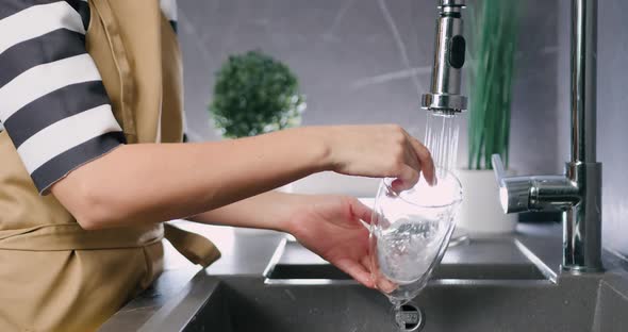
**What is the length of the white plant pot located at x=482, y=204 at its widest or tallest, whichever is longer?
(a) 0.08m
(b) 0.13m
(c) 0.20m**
b

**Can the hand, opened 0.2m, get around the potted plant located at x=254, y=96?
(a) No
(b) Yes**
b

